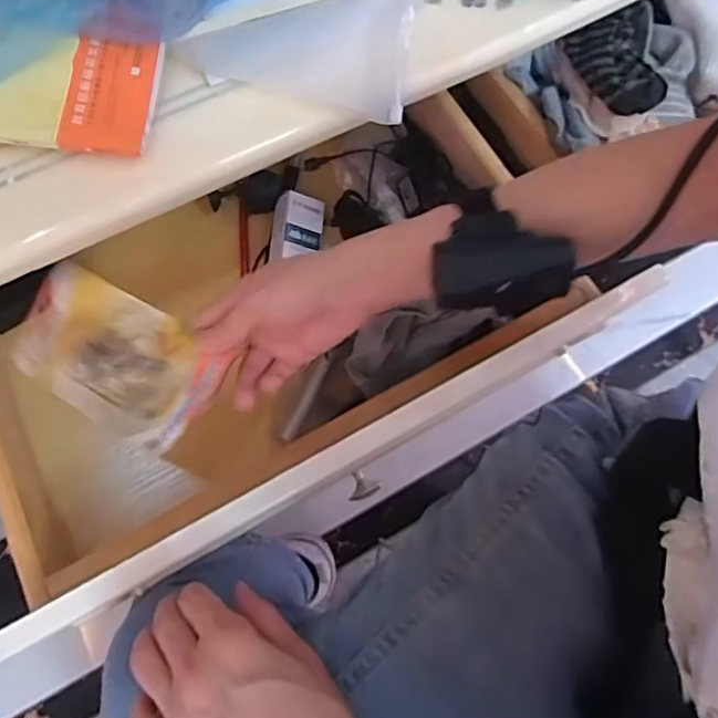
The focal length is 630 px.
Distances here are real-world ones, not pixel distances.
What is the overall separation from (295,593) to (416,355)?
0.263 m

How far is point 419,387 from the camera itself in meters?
0.491

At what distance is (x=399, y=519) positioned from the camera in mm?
881

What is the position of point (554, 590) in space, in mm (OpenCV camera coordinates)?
(93, 110, 370)

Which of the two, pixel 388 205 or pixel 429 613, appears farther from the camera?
pixel 388 205

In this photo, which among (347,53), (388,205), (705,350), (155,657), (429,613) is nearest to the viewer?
(155,657)

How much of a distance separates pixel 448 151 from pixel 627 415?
27.9cm

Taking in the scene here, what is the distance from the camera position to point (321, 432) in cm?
48.0

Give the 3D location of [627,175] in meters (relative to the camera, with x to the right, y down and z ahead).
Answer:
(0.138, -0.100, 0.345)

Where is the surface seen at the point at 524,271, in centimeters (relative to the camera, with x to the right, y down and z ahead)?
(8.0, -4.8, 33.1)

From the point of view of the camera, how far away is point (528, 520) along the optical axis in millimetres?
388

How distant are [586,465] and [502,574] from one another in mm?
85

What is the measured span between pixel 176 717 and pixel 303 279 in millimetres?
219

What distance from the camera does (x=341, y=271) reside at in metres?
0.372

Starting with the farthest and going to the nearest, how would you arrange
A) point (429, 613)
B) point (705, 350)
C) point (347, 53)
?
point (705, 350) > point (347, 53) > point (429, 613)

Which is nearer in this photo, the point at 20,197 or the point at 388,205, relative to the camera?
the point at 20,197

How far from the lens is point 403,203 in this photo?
56.0 cm

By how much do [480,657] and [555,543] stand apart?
76mm

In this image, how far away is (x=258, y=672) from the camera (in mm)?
298

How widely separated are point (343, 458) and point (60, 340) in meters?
0.214

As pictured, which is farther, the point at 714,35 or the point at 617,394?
the point at 714,35

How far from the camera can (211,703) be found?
11.49 inches

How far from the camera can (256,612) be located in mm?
348
